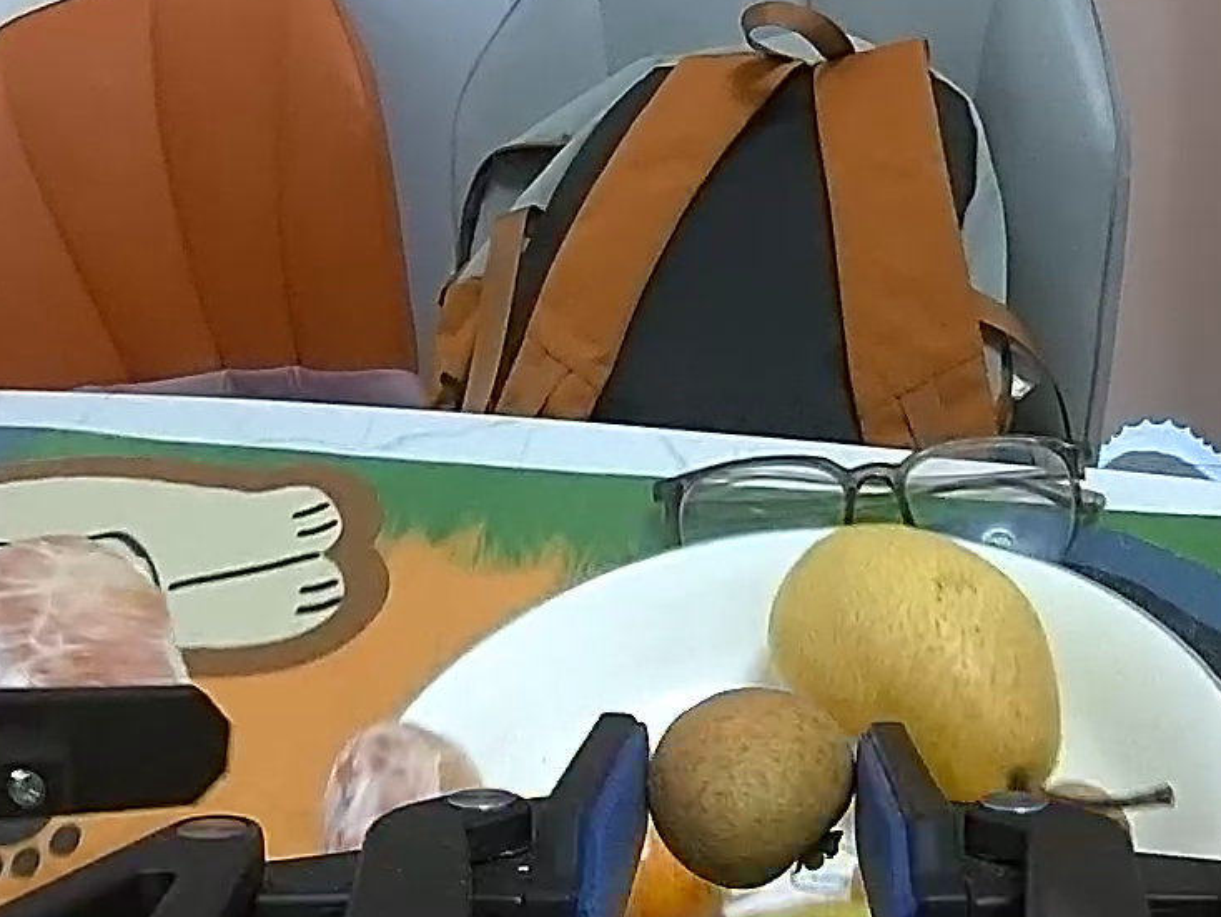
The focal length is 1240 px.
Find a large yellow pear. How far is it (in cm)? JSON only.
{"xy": [914, 658], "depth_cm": 26.4}
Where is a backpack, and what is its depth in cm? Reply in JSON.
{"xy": [747, 250], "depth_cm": 67.9}
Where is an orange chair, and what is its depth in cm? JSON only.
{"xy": [165, 150], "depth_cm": 104.8}
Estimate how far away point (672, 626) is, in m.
0.326
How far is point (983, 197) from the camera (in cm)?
66.5
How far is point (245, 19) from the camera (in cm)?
100.4
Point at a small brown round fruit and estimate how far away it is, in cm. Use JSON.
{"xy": [751, 807], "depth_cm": 13.0}
